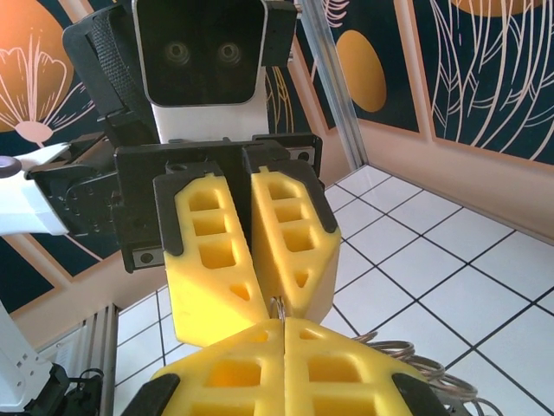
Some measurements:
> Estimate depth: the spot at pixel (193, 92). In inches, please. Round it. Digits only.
5
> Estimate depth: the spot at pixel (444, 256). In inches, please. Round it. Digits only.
22
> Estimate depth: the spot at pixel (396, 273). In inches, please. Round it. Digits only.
22
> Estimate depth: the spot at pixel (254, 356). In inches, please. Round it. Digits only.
3
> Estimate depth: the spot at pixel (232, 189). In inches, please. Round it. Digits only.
6
